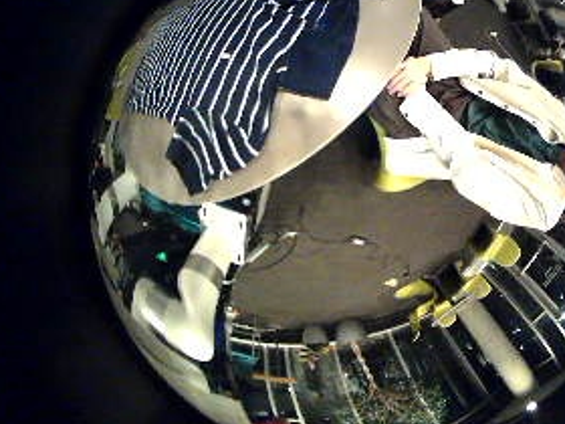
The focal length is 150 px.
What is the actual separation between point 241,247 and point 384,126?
588 mm

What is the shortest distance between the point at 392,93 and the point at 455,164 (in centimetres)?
26.6

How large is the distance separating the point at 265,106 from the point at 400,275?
2251 millimetres

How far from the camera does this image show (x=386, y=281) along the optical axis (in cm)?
160.7

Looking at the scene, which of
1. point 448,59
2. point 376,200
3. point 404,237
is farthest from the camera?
point 404,237

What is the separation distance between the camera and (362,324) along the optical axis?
2.27 metres

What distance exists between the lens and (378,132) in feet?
1.48

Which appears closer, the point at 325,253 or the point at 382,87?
the point at 382,87

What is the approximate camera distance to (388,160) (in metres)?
0.44

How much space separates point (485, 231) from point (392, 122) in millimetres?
2484

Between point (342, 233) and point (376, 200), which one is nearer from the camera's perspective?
point (376, 200)

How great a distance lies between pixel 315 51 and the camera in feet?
0.50

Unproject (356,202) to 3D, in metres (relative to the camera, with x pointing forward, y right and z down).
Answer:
(1.078, 0.553, -0.061)

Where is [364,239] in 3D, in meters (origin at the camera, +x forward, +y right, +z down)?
(1.248, 0.711, 0.273)

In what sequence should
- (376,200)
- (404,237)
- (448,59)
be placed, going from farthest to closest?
(404,237) > (376,200) > (448,59)

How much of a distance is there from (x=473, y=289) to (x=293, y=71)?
3337 millimetres

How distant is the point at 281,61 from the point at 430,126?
0.38 meters

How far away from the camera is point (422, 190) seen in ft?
2.91

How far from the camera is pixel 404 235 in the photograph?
1.17 meters

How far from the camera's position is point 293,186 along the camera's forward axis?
3.633 ft

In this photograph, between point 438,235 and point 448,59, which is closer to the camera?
point 448,59

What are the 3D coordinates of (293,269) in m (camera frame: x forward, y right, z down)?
(1.610, 0.082, 0.591)

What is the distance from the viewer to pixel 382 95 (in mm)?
271
